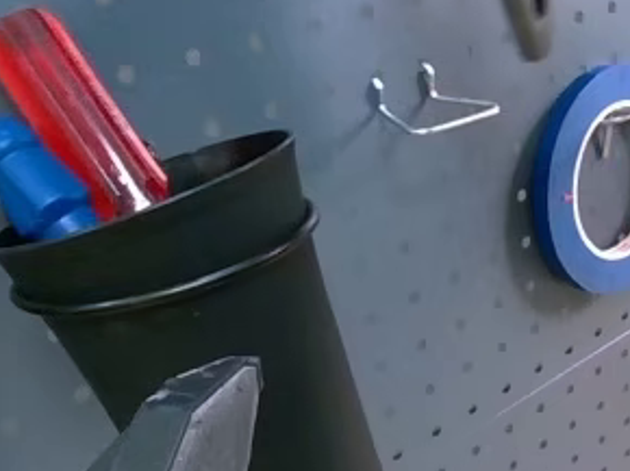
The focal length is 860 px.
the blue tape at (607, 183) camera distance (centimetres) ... 44.0
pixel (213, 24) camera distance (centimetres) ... 30.8
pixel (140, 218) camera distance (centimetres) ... 19.5
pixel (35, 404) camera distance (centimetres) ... 29.7
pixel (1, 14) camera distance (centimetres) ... 27.2
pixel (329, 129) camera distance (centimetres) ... 34.0
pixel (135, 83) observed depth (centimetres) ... 29.7
